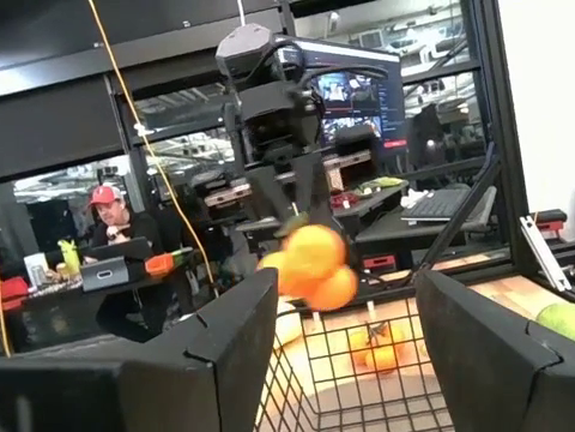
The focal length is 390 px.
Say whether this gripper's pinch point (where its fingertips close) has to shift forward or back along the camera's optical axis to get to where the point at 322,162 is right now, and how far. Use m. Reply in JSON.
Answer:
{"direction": "forward", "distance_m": 0.278}

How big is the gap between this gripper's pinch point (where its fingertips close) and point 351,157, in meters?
0.299

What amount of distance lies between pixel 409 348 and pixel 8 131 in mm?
3674

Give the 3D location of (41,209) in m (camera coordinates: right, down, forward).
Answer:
(-2.031, -0.054, 3.341)

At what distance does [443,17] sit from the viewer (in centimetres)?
323.3

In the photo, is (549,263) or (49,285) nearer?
(549,263)

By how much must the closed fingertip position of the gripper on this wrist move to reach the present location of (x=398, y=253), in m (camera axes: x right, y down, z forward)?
(0.296, 0.086, 0.968)

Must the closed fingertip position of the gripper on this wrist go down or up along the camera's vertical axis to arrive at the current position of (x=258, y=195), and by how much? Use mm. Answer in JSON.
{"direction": "up", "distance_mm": 41}

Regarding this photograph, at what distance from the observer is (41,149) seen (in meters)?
3.212

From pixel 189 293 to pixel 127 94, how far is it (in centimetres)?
173.4

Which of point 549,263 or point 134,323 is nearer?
point 549,263

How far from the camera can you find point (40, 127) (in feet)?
10.483

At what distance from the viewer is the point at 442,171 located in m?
3.331

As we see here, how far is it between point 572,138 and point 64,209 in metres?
4.143

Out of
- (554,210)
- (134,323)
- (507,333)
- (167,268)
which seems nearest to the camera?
(507,333)

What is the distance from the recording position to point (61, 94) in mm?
3157

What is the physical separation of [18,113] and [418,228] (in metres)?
3.384

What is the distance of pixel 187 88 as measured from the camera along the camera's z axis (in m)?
3.181

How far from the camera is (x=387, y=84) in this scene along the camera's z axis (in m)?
1.398

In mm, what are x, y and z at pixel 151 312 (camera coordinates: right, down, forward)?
(-797, 570, 2339)

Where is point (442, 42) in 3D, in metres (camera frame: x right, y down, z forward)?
(1.344, -1.498, 3.261)

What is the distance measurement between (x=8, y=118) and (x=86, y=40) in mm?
884

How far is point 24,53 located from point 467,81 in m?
3.570

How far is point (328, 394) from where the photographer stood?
0.516 meters

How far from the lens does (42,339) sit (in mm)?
3498

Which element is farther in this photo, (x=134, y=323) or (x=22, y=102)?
(x=22, y=102)

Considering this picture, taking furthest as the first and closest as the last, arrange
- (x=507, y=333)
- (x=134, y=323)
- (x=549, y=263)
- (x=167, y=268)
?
(x=134, y=323)
(x=167, y=268)
(x=549, y=263)
(x=507, y=333)
